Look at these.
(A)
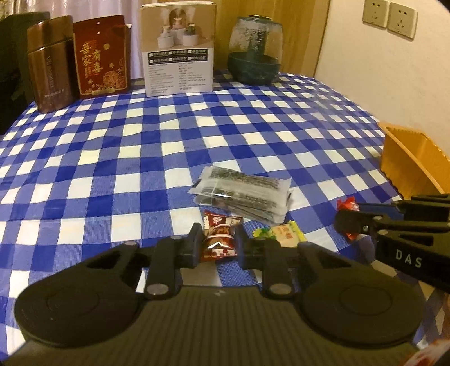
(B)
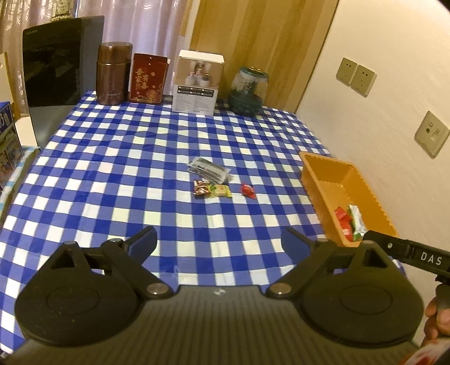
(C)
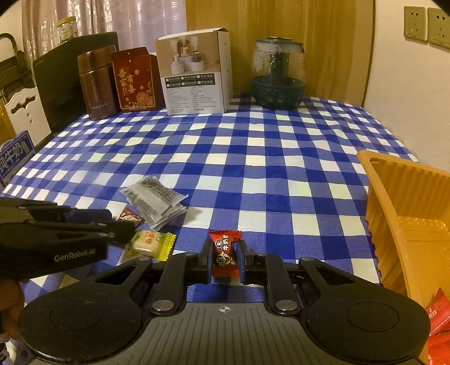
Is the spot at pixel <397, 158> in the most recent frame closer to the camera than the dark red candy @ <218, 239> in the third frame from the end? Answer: no
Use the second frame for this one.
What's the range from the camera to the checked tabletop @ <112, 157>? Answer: 42.3 cm
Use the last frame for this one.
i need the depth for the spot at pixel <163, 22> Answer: 101.7 cm
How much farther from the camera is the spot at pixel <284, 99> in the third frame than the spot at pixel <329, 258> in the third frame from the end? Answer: 34.2 cm
